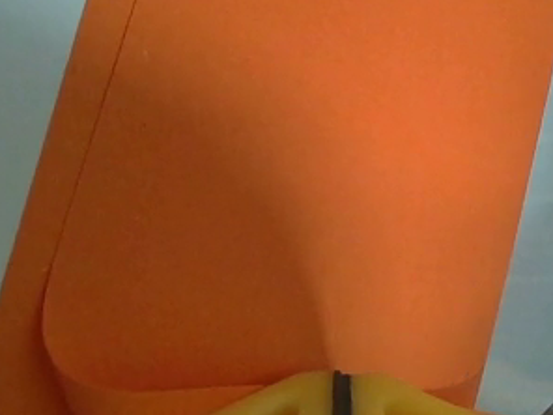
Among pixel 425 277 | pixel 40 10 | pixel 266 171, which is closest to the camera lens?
pixel 40 10

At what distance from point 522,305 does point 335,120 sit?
88 mm

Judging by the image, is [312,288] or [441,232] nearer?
[312,288]

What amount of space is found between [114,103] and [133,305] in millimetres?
20

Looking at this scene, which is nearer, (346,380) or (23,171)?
(23,171)

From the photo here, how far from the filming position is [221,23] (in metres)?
0.076

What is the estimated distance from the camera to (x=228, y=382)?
8.7cm

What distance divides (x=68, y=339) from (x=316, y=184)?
0.036m

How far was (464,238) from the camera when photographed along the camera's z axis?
0.126 meters

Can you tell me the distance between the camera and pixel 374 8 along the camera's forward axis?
9.4 cm

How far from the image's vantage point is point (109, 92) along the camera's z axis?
6.8cm

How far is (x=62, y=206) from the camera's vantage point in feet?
0.219

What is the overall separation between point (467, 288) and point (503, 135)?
0.028 m

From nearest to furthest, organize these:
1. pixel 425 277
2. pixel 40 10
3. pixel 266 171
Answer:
pixel 40 10
pixel 266 171
pixel 425 277

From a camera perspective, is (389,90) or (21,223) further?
(389,90)

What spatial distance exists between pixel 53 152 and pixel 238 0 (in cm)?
2.6

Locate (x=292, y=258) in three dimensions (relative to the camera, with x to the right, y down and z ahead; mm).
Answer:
(2, 6, 91)

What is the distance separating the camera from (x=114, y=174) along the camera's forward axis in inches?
2.76

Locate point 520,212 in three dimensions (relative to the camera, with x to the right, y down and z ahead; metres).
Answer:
(0.048, 0.001, 0.143)

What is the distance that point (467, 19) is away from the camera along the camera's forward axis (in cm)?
11.4

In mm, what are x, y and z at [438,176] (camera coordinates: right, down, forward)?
(26, -5, 115)

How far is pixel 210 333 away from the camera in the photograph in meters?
0.083

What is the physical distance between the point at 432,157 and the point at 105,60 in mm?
61
